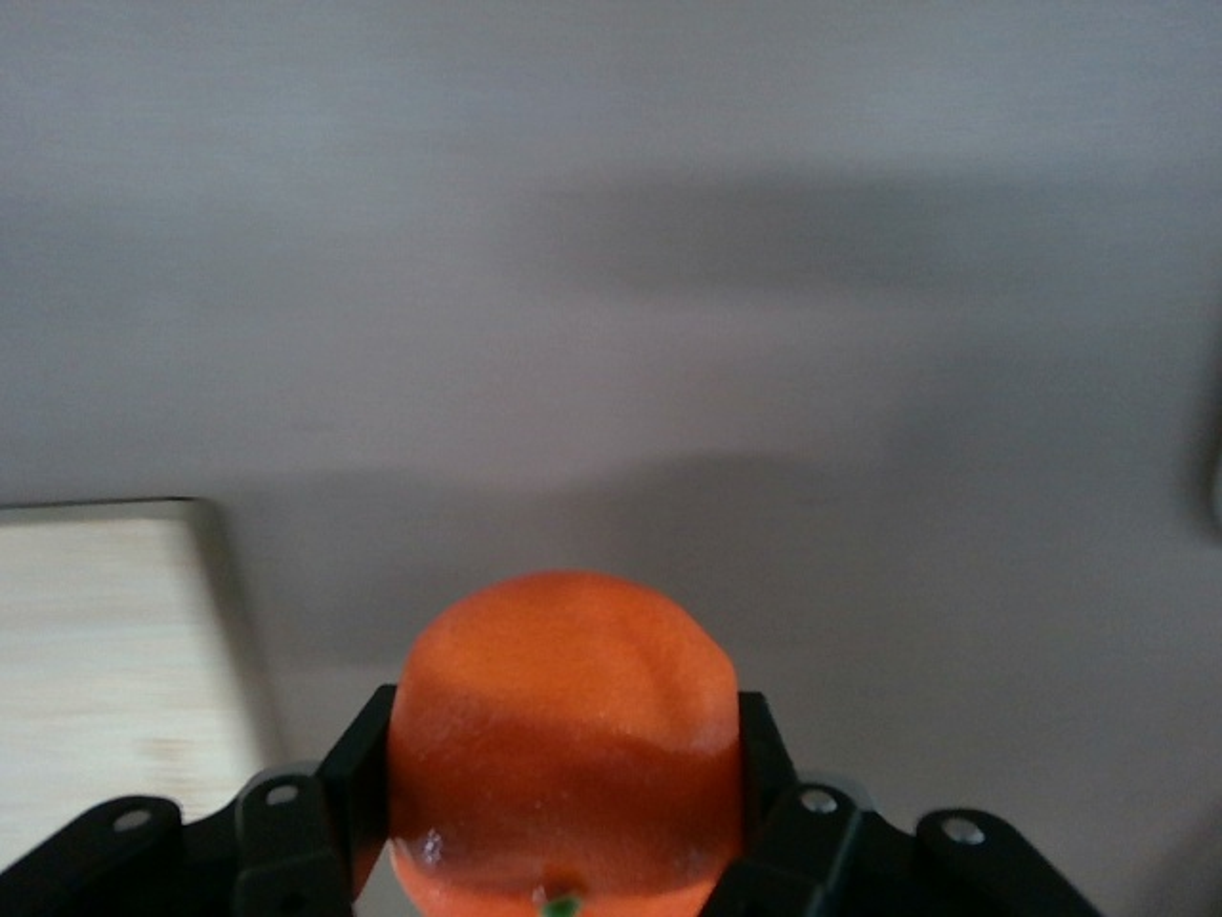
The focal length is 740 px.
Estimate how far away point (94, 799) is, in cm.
26.4
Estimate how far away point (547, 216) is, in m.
0.213
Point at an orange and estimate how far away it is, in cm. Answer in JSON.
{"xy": [562, 746], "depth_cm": 12.4}
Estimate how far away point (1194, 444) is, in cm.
25.2
